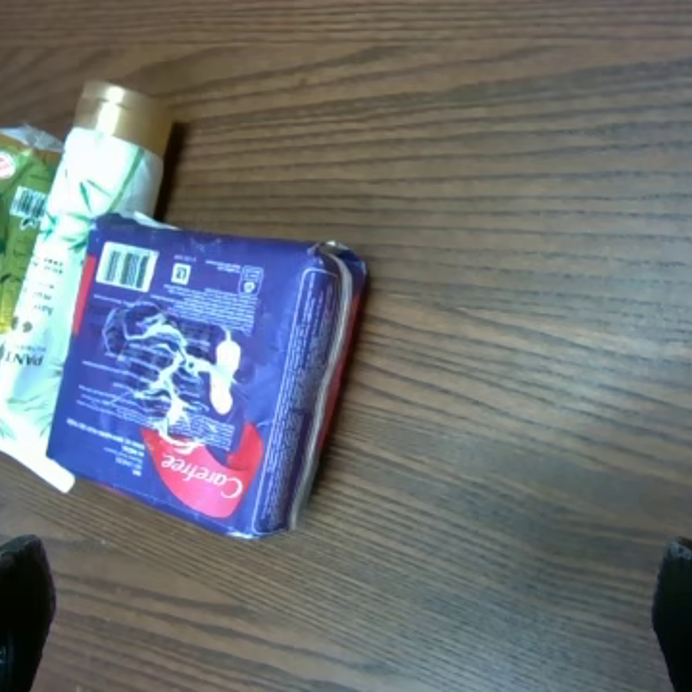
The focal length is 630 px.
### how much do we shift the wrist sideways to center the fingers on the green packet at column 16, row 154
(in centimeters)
left: 17.8

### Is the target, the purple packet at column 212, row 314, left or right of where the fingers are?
left

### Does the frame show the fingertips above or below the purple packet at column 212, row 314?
below

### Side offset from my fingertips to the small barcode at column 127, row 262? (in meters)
left: 0.100

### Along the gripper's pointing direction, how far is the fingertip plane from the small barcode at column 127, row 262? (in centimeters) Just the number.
19.4

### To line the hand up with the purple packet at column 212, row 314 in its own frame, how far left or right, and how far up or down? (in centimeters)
left: 5.8, then down: 2.5

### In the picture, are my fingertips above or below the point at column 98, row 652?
above

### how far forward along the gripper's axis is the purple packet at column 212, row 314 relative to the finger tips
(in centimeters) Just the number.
16.7

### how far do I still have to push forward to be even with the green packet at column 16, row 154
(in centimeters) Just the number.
26.6

